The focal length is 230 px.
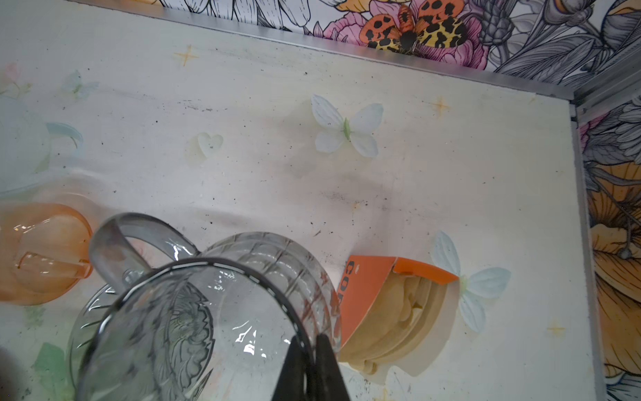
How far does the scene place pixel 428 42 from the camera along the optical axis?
1.257 ft

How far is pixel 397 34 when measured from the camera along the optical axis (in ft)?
1.24

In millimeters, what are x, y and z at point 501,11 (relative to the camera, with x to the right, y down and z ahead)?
(237, -231, 333)

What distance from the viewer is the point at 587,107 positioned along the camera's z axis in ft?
1.35

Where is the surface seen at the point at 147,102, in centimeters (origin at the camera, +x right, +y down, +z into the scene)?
(-23.9, -12.6, 31.7)

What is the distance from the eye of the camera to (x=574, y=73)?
1.312ft

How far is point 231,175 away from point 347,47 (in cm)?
27.0

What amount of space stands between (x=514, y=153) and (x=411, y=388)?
13.02 inches

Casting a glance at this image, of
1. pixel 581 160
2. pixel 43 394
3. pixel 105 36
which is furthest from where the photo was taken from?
pixel 581 160

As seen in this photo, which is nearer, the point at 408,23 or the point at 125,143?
the point at 125,143

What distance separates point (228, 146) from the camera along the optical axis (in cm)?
31.2

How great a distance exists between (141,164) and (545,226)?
543mm

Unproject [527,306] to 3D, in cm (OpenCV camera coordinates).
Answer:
(26.0, 12.5, 29.8)

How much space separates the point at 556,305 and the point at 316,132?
373mm

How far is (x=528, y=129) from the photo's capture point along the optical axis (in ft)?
1.21

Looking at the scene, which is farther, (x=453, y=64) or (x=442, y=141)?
(x=453, y=64)

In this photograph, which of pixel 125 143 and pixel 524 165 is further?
pixel 524 165

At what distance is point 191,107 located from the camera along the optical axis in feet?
1.06

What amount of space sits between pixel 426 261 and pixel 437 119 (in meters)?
0.20

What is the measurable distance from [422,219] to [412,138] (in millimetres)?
110

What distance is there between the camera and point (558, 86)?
41.7cm

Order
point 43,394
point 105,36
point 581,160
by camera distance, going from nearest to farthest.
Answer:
point 43,394 < point 105,36 < point 581,160

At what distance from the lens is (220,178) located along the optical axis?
0.30 m
